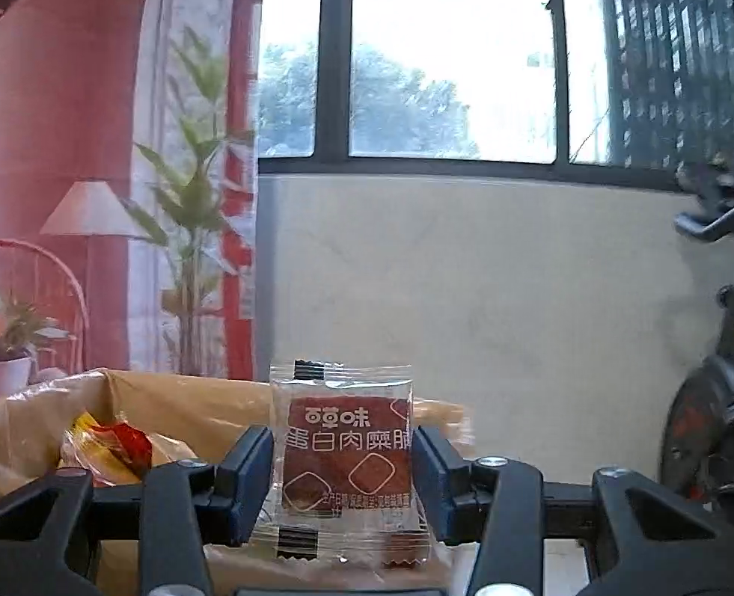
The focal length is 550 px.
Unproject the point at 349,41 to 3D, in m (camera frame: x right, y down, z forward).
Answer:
(-0.051, -0.868, 1.761)

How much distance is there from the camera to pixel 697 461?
3.673 ft

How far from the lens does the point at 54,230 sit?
105.8 cm

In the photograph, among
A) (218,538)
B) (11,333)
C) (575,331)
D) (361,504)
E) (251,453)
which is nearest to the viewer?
(218,538)

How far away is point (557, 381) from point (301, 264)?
848 mm

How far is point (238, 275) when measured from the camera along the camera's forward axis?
1.481 metres

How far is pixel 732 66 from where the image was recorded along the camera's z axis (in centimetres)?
152.0

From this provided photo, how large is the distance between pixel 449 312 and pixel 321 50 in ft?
3.221

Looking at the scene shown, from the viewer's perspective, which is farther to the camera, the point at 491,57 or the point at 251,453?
the point at 491,57

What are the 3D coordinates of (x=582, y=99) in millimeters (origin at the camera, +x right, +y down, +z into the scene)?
(703, -642, 1644)

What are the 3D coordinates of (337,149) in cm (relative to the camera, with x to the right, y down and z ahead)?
(-9.3, -48.9, 180.0)

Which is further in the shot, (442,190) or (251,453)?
(442,190)

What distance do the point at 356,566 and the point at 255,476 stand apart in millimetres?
41

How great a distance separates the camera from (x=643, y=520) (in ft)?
0.252

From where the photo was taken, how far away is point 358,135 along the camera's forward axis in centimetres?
179.3

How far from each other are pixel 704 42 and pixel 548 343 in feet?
3.939

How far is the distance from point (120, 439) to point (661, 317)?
155.1 cm

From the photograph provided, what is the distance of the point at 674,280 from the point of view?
1.480 metres

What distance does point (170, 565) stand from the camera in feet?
0.203

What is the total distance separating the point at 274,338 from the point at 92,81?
95.2 centimetres

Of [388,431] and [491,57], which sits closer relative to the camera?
[388,431]

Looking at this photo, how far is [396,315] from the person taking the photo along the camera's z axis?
1.659 meters

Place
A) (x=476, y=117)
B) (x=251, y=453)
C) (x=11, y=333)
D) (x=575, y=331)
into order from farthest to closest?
1. (x=476, y=117)
2. (x=575, y=331)
3. (x=11, y=333)
4. (x=251, y=453)
